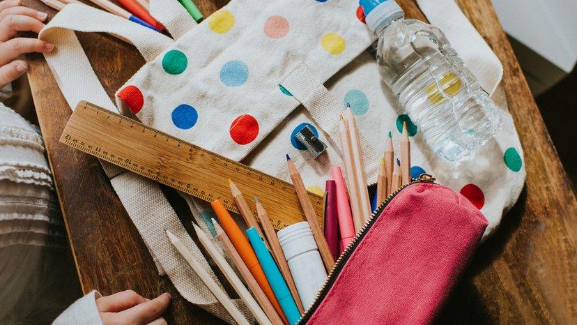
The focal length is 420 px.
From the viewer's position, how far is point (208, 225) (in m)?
0.47

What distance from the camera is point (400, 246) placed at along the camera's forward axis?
402mm

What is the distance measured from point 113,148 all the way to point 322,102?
241mm

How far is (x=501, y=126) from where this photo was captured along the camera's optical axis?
0.51 meters

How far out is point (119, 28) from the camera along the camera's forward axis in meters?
0.48

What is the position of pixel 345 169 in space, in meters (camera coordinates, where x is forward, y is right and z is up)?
(0.48, 0.07, -0.01)

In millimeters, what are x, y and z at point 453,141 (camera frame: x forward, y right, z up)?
(519, 205, 26)

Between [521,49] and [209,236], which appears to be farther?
[521,49]

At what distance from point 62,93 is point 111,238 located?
0.61 feet

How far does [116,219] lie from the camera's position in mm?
481

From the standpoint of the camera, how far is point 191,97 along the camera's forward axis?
18.7 inches

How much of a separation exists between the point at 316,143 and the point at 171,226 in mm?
188

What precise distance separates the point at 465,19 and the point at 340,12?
159mm

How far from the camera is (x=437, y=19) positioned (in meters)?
0.53

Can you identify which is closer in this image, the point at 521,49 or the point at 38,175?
the point at 38,175

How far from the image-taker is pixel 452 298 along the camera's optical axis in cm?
50

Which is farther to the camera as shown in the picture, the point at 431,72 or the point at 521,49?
the point at 521,49

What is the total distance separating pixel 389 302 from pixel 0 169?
0.43 metres

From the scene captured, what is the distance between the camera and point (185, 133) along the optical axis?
47cm

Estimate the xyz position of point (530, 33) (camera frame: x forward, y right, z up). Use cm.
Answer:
(74, 43, 23)

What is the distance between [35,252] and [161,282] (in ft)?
0.58
